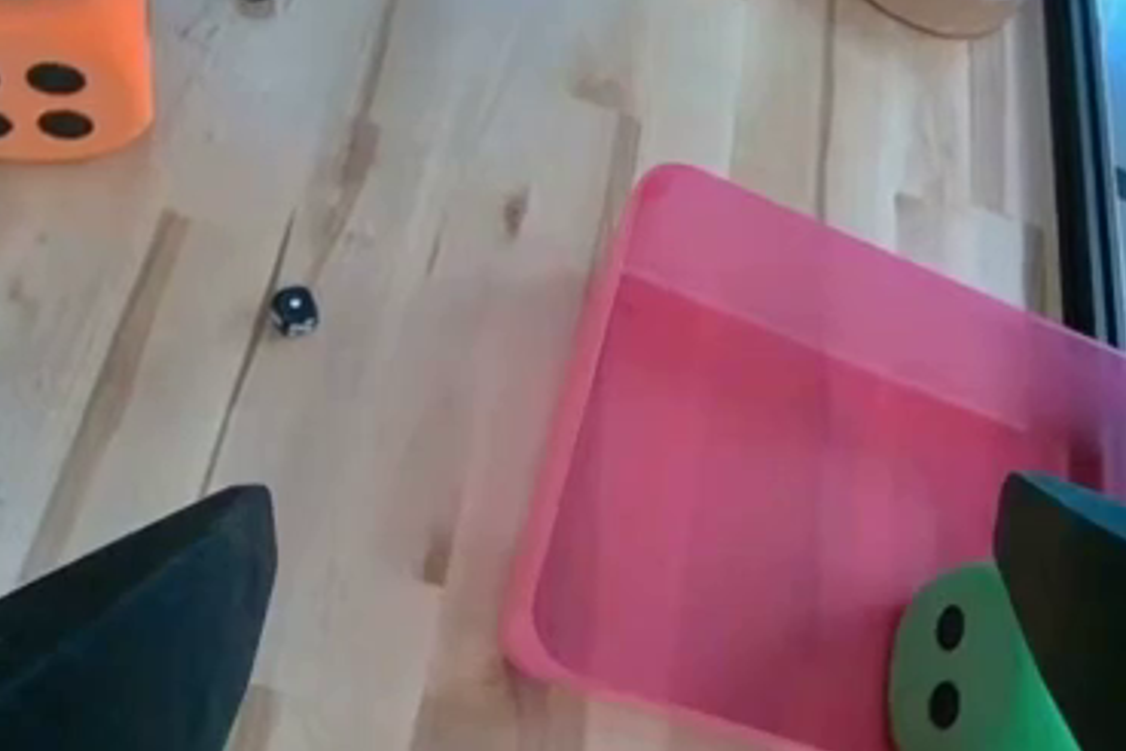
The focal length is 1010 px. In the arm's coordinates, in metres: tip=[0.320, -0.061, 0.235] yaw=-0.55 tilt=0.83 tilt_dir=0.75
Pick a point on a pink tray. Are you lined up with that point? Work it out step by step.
Pink tray: pixel (819, 435)
Where the gripper would land if lowered vertically: (388, 732)
Error right in the picture: about 0.170 m
Error up in the picture: about 0.122 m
Picture right, in the arm's axes = (cos(yaw), sin(yaw)) = (cos(-0.55), sin(-0.55)) = (0.853, -0.523)
Picture up, in the arm's axes = (-sin(yaw), cos(yaw)) = (0.523, 0.853)
Move = error right * picture right + error up * picture up = 0.170 * (0.853, -0.523) + 0.122 * (0.523, 0.853) = (0.209, 0.015) m
Target = tip + move = (0.320, -0.061) + (0.209, 0.015) = (0.529, -0.046) m
Distance to move = sqrt(0.209^2 + 0.015^2) = 0.210 m
Lined up (within 0.02 m)? 0.210 >= 0.02, so no
